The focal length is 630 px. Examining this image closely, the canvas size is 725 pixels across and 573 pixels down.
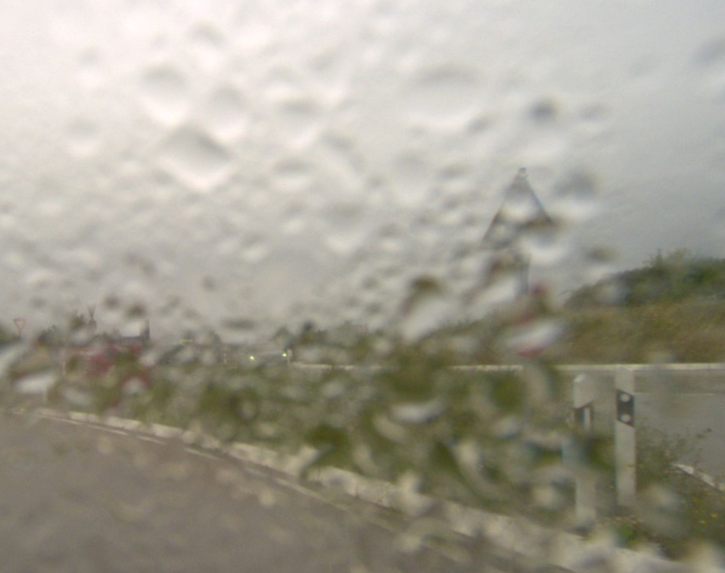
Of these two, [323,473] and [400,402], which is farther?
[400,402]

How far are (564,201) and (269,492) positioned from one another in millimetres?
4181

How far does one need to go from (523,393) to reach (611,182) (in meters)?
5.68

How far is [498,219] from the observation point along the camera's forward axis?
6.77 metres

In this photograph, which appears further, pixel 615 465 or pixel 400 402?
pixel 400 402

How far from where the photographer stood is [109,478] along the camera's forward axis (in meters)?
8.10

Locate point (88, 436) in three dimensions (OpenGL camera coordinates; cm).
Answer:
(-574, -315, -1235)

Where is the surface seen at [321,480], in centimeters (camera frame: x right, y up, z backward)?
(-47, -223, -734)

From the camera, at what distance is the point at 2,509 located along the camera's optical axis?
6.47 metres

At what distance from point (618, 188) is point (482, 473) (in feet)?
9.02

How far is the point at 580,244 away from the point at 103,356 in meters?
26.7

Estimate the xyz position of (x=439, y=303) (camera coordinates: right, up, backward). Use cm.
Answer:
(66, -19, -682)

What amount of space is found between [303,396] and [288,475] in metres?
6.78

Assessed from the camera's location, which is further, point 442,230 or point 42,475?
point 42,475

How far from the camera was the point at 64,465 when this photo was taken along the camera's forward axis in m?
9.18

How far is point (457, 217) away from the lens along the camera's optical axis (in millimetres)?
6736

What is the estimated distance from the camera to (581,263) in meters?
6.88

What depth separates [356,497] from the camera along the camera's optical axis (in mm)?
6715

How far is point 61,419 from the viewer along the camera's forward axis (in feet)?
50.5

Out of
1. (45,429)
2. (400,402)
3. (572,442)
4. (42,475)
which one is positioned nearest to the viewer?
(572,442)

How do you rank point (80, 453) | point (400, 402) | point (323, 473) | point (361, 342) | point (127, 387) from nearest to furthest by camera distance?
point (323, 473) < point (80, 453) < point (400, 402) < point (127, 387) < point (361, 342)

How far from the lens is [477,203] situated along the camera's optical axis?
6778 mm

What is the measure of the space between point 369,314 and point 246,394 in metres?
17.7
